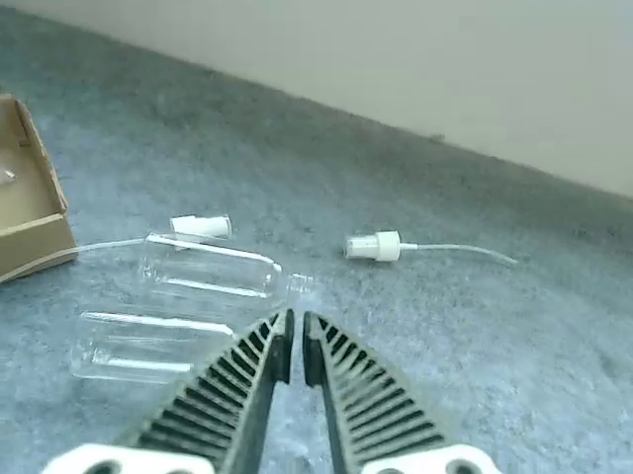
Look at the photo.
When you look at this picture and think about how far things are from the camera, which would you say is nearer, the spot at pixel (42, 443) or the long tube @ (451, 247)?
The spot at pixel (42, 443)
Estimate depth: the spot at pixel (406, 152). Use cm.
44.8 centimetres
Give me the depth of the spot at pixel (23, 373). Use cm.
24.9 centimetres
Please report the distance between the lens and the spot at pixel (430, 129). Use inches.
18.5 inches
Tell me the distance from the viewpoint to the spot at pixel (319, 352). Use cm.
10.9 centimetres
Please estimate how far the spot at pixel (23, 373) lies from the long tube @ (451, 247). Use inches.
12.0 inches
